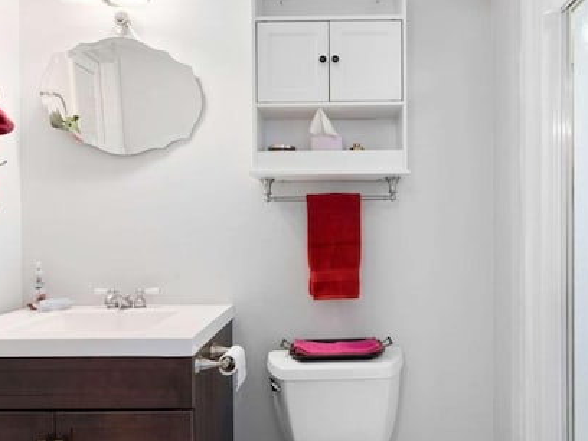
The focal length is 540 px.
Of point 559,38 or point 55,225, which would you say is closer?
point 559,38

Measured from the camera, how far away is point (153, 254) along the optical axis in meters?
2.06

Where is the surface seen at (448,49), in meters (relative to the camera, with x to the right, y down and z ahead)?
(0.58, -0.64, 2.00)

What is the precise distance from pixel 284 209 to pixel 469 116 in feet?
2.55

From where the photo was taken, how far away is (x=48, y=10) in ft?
6.86

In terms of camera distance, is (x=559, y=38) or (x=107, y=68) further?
(x=107, y=68)

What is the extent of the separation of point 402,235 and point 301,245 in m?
0.38

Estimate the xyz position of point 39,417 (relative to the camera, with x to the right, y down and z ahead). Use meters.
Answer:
(-0.64, 0.50, 1.40)

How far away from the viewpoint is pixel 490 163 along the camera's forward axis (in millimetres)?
1988

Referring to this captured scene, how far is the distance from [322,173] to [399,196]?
1.15 ft

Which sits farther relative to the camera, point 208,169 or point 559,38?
point 208,169

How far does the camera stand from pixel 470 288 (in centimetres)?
199

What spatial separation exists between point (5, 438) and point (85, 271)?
759 millimetres

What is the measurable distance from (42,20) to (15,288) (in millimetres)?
999

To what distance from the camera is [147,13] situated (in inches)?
81.3

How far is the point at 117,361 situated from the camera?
55.1 inches

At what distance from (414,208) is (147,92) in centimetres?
108

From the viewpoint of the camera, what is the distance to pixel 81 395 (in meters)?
1.40

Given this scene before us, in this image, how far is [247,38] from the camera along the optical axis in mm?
2039

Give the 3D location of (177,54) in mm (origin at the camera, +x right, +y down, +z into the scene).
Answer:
(-429, -620, 2058)

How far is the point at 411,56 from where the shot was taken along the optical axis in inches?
79.0
